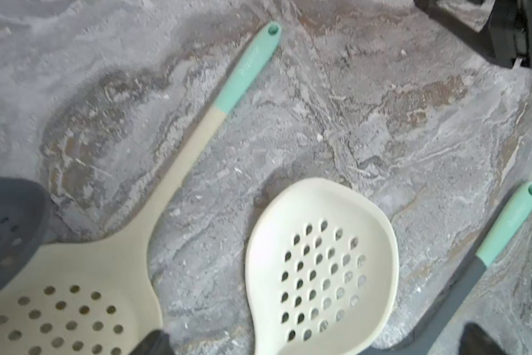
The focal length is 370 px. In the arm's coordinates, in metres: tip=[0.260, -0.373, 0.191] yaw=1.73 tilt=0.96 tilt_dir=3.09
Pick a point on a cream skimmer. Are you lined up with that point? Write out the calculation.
Cream skimmer: pixel (321, 270)
Where the gripper would land if it went straight down: (240, 335)
Error right in the picture ≈ 0.050 m
Error up in the picture ≈ 0.038 m
Picture right, in the arm's axes = (cos(yaw), sin(yaw)) = (cos(1.73), sin(1.73)) = (-0.159, 0.987)
Picture up, in the arm's axes = (-sin(yaw), cos(yaw)) = (-0.987, -0.159)
Move = error right × picture right + error up × picture up = 0.050 × (-0.159, 0.987) + 0.038 × (-0.987, -0.159) = (-0.045, 0.043) m
Target = tip + move = (0.260, -0.373) + (-0.045, 0.043) = (0.215, -0.330) m
Length of the move = √((-0.045)² + 0.043²) = 0.062 m
Lined up (within 0.02 m)? 0.062 ≥ 0.02, so no
